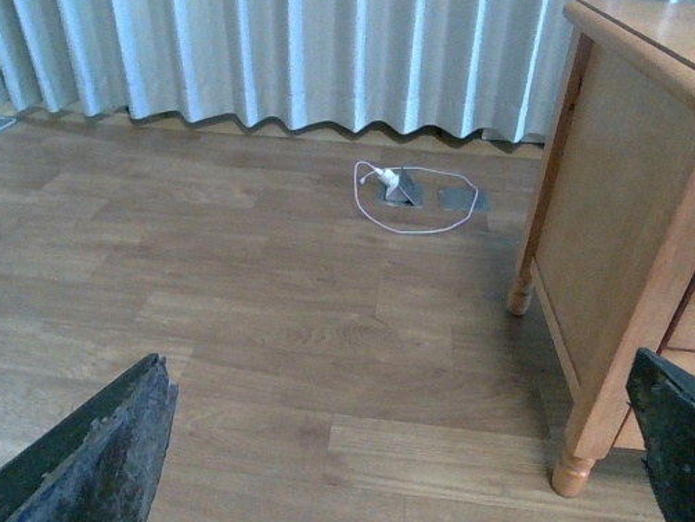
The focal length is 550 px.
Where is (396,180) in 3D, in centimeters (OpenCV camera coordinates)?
(12.4, -20.3, 140.8)

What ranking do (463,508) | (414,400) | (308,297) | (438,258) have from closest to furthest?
(463,508) < (414,400) < (308,297) < (438,258)

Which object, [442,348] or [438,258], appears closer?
[442,348]

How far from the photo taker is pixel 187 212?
4.180 feet

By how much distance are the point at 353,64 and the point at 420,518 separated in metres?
1.265

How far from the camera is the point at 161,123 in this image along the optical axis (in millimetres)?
1728

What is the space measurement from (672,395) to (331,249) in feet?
3.572

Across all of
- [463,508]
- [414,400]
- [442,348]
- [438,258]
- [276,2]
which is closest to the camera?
[463,508]

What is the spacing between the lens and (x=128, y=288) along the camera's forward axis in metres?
1.024

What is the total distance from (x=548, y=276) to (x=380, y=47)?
3.289ft

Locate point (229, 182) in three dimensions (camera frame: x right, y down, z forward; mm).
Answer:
(-304, -203, 1418)

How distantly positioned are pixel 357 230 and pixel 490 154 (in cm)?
63.9

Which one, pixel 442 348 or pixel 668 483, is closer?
pixel 668 483

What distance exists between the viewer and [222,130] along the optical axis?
171.1 cm

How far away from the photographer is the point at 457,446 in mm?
758

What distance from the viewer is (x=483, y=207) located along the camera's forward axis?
137.6 cm

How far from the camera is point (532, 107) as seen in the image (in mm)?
1619

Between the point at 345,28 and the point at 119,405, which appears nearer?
the point at 119,405

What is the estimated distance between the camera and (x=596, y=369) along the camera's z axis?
58.8 centimetres

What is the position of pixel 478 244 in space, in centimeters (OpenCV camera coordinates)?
(28.9, -3.7, 122.6)

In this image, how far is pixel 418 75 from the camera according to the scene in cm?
159.0

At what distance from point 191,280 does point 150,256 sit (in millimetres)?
126

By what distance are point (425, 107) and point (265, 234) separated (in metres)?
0.738
